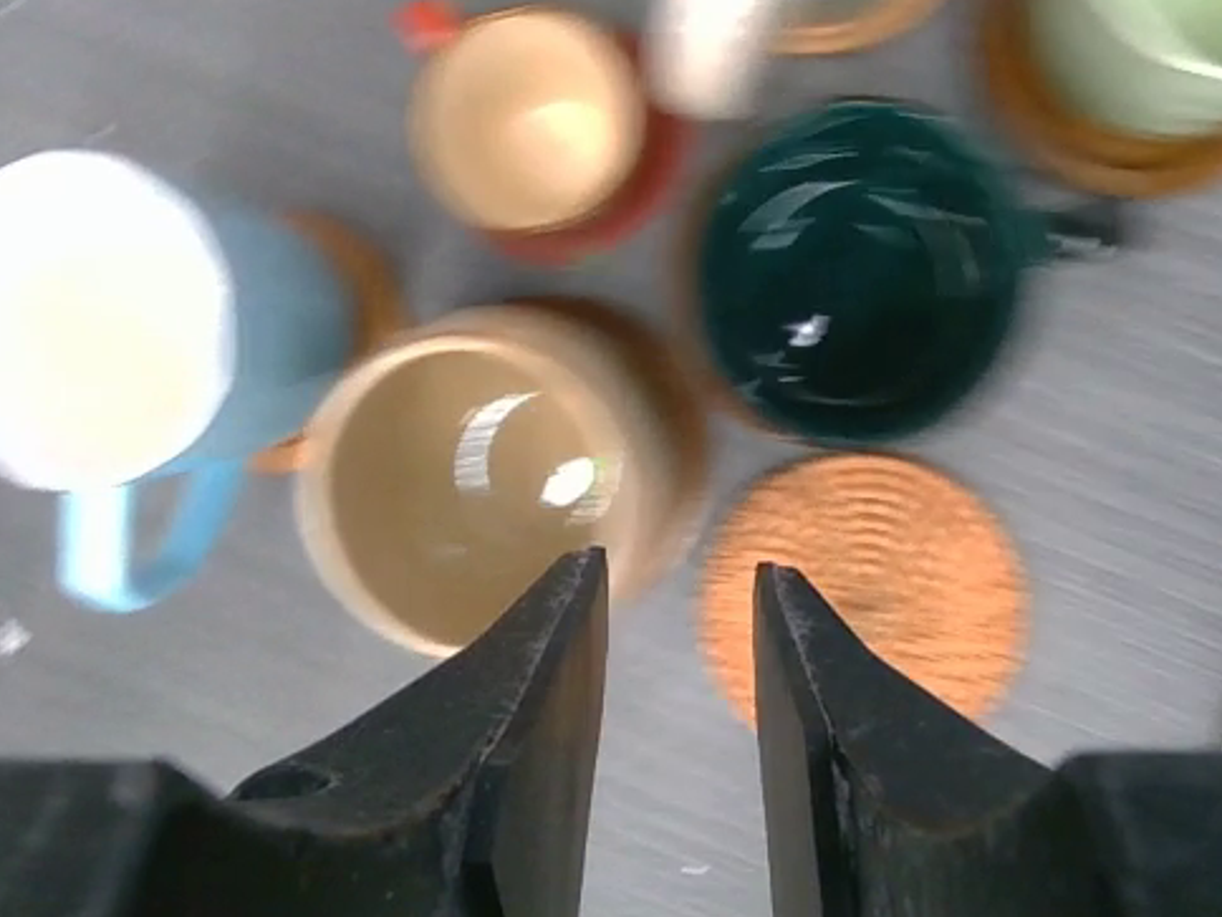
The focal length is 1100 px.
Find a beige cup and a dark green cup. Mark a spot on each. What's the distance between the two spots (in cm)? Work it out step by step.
Beige cup: at (526, 92), depth: about 31.4 cm
Dark green cup: at (877, 241), depth: about 31.9 cm
Offset in the image plane: about 11.0 cm
Depth offset = 31.9 - 31.4 = 0.5 cm
Distance = sqrt(offset in the image plane^2 + depth offset^2) = sqrt(11.0^2 + 0.5^2) = 11.0 cm
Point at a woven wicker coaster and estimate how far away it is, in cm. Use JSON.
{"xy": [862, 519], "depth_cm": 36.6}
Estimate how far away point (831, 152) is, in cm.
28.6
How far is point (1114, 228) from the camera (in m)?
0.347
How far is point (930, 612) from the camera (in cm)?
36.6
